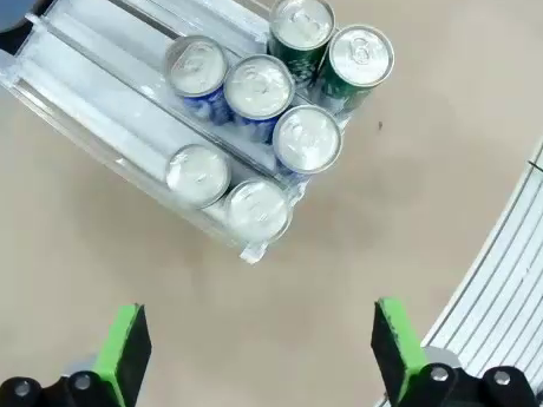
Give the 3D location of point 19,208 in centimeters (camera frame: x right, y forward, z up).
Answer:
(-30.0, 44.7, -0.9)

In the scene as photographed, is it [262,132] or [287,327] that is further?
[287,327]

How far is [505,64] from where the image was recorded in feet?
1.513

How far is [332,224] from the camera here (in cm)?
45.9

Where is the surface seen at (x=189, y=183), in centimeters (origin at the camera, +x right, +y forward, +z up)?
(-6.4, 32.9, 1.5)

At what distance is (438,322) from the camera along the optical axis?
601 mm

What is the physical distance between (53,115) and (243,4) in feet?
0.840

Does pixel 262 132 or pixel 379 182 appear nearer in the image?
pixel 262 132

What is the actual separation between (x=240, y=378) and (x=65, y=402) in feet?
1.306

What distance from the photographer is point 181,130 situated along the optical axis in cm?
44.4

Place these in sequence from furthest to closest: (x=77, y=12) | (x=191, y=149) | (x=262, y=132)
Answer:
(x=77, y=12)
(x=262, y=132)
(x=191, y=149)

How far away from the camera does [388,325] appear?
12.9 centimetres

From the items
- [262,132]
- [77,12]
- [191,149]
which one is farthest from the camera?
[77,12]

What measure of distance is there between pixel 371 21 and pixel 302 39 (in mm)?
190

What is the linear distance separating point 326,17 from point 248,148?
0.175 metres

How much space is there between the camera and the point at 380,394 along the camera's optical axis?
1.530 ft

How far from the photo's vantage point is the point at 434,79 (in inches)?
18.05

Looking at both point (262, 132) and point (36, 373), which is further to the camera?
point (36, 373)

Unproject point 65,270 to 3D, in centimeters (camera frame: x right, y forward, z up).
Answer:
(-23.8, 45.1, -8.1)

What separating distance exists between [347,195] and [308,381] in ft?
0.718

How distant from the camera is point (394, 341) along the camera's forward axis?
12.1cm

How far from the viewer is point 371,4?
45.3 cm

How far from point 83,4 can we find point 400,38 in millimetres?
383
